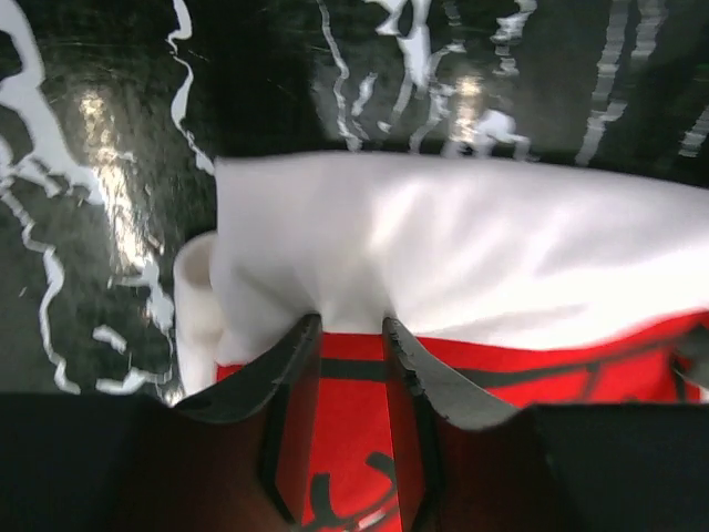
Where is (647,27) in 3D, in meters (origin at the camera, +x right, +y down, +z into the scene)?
(0.093, -0.078, 0.137)

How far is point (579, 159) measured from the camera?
0.156m

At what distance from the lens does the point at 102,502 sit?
2.9 cm

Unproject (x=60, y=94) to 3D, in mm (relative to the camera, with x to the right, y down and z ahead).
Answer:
(-72, -43, 104)

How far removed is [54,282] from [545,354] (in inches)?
6.69

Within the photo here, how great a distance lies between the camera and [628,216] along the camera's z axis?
0.502 ft

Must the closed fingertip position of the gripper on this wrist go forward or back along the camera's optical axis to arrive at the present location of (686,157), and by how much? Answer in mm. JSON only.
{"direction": "forward", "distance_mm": 20}

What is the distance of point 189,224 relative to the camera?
130 mm

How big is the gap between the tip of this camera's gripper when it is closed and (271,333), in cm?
2.7

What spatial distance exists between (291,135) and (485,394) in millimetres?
87

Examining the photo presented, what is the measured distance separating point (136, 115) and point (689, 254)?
0.191m

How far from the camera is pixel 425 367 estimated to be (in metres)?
0.095

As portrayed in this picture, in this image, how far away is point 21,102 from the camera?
0.103m

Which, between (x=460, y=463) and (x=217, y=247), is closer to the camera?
(x=460, y=463)

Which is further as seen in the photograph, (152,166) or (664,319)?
(664,319)

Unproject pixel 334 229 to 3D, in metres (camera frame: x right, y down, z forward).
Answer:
(-0.007, -0.012, 0.133)

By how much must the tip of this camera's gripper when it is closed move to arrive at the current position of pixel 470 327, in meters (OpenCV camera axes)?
(0.043, 0.001, 0.005)

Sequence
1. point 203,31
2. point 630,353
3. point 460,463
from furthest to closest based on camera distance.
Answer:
point 630,353, point 203,31, point 460,463

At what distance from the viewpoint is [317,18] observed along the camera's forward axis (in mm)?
111

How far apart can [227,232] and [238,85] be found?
0.136 feet

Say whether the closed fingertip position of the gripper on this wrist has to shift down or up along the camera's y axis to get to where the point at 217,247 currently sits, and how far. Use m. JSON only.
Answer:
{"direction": "up", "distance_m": 0.026}

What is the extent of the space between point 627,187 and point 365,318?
4.11 inches

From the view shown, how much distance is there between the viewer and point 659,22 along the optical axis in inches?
5.41

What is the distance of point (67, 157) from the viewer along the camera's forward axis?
0.366 feet

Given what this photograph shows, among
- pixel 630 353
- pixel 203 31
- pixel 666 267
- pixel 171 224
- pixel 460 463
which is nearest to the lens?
pixel 460 463
